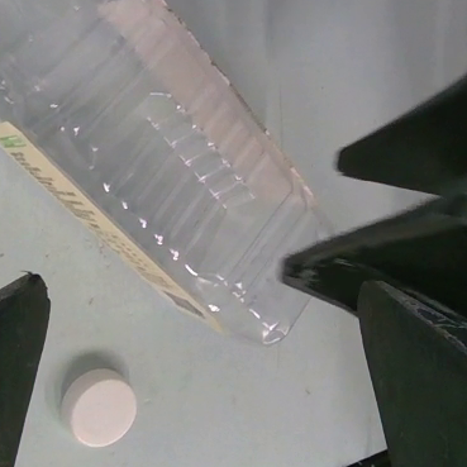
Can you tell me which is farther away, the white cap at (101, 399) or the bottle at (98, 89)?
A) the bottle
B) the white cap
B) the white cap
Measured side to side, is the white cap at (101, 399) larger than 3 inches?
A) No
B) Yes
A) No
